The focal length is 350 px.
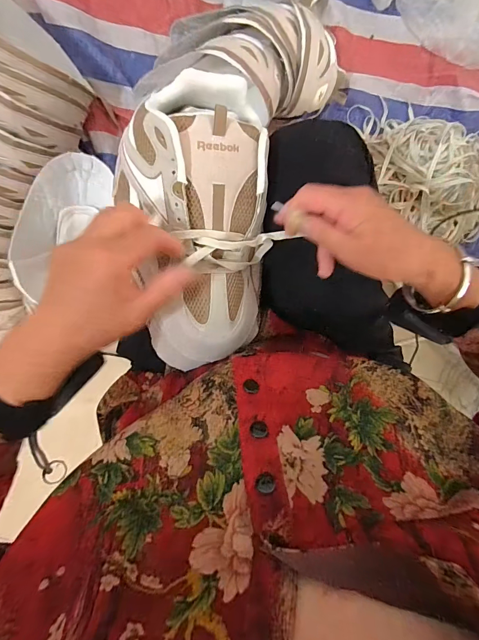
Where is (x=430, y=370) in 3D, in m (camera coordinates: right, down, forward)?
(0.450, 0.111, 0.793)

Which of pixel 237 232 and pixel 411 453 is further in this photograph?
pixel 237 232

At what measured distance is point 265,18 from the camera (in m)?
0.463

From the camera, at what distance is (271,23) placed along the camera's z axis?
46.6cm

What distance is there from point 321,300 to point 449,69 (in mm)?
571

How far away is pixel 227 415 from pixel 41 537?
0.122 m

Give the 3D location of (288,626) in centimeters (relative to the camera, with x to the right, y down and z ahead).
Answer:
(2.3, 13.3, 17.3)

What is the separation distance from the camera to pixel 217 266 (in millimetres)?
333

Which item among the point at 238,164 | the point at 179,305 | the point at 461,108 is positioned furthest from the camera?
the point at 461,108

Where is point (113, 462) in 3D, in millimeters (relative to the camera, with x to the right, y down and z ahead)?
(-82, 91, 258)

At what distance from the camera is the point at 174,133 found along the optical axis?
0.276 meters

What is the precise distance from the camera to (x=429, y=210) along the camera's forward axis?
0.600 meters

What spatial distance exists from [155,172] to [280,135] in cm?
14.7

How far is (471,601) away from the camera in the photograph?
13.8 cm

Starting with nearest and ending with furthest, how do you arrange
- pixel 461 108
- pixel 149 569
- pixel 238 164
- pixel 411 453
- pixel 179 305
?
1. pixel 149 569
2. pixel 411 453
3. pixel 238 164
4. pixel 179 305
5. pixel 461 108

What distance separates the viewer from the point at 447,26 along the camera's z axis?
51.7 centimetres

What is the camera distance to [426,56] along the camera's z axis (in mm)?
577

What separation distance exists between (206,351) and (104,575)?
182 mm

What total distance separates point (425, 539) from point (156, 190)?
0.304 metres

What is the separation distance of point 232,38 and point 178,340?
454 mm

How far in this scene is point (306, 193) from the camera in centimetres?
27.4

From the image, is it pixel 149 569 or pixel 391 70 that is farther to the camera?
pixel 391 70

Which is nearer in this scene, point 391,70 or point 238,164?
point 238,164
